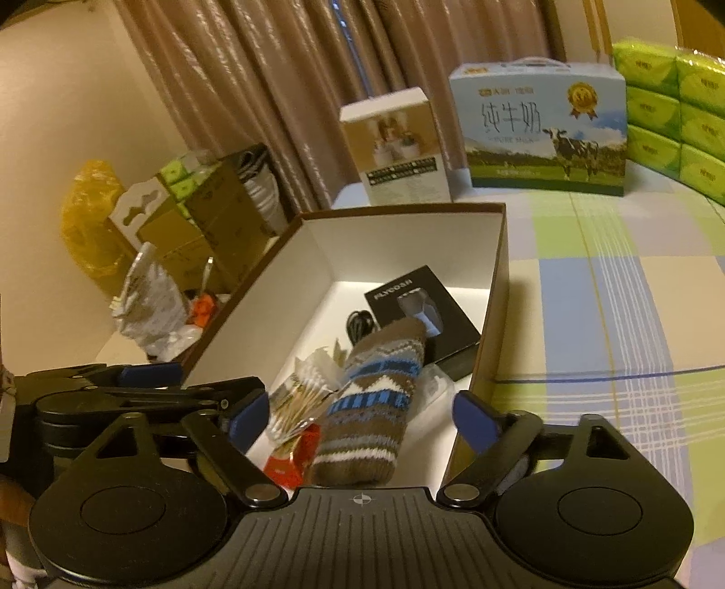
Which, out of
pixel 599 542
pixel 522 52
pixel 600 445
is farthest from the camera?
pixel 522 52

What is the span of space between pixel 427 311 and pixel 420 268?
0.067 m

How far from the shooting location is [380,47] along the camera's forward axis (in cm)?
100.4

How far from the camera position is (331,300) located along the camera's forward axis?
0.453m

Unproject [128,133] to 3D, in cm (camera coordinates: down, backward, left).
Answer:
(-90.1, -122.9, 116.5)

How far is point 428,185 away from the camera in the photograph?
19.73 inches

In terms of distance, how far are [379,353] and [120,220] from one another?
1252mm

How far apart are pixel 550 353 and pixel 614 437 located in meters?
0.261

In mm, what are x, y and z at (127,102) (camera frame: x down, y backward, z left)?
(-1084, -1174, 1198)

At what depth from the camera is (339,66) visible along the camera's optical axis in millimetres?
1116

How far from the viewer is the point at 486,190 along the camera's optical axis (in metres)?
0.521

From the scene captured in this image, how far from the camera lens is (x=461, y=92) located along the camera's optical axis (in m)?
0.413

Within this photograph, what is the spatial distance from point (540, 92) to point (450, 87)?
136 millimetres

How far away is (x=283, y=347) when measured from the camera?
1.302 feet

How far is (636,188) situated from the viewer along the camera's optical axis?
40.3cm

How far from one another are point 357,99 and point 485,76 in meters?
0.996

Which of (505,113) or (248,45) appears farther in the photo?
(248,45)

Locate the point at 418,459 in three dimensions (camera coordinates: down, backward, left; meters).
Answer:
(0.126, -0.271, -0.050)

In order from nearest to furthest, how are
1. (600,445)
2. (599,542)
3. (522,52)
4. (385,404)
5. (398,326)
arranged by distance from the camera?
1. (599,542)
2. (600,445)
3. (385,404)
4. (398,326)
5. (522,52)

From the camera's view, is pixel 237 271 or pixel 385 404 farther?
pixel 237 271

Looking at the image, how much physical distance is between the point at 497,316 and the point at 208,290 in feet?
3.334

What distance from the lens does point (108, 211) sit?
99.4cm

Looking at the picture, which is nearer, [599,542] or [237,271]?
[599,542]
